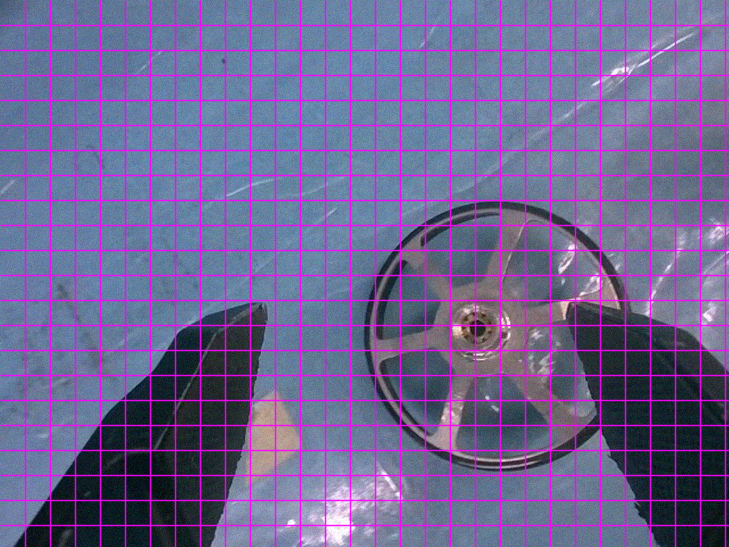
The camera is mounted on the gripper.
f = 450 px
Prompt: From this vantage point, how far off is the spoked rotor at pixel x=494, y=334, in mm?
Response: 146 mm

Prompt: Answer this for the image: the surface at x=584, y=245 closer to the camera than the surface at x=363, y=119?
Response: yes

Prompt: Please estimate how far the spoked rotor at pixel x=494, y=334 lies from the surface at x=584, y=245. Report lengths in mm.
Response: 43 mm

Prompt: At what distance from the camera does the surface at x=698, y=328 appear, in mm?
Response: 148 mm

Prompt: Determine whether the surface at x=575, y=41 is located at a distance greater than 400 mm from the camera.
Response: no

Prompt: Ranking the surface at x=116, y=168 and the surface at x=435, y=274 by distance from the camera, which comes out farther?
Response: the surface at x=116, y=168

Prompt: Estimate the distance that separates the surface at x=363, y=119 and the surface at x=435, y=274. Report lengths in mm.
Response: 69 mm

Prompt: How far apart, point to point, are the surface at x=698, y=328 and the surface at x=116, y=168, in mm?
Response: 233 mm

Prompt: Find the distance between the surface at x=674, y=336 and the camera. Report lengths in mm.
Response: 76 mm

